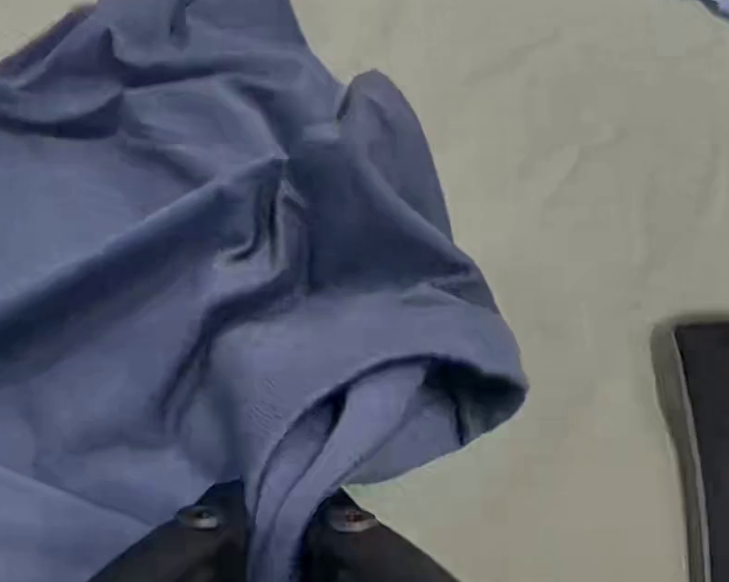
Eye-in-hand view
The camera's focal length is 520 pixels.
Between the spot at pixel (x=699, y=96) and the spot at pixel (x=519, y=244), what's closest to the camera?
the spot at pixel (x=519, y=244)
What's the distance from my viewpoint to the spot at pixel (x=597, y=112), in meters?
0.313 m
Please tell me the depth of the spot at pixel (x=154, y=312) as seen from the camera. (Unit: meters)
0.157 m
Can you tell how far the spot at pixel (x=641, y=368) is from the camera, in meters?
0.222 m
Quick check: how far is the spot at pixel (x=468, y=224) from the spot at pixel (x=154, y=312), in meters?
0.152 m
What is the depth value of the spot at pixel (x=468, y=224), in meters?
0.247 m
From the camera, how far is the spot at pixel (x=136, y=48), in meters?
0.209 m
